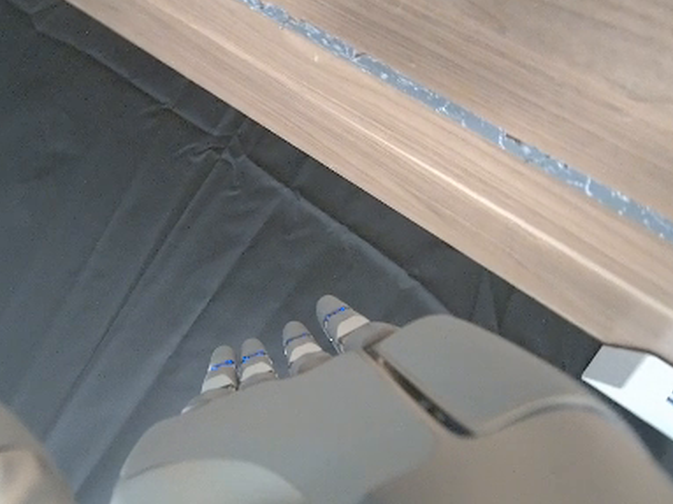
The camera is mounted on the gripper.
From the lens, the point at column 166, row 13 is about 0.41 m away.
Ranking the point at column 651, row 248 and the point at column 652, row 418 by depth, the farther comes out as the point at column 652, row 418.
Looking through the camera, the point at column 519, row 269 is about 0.49 m away.
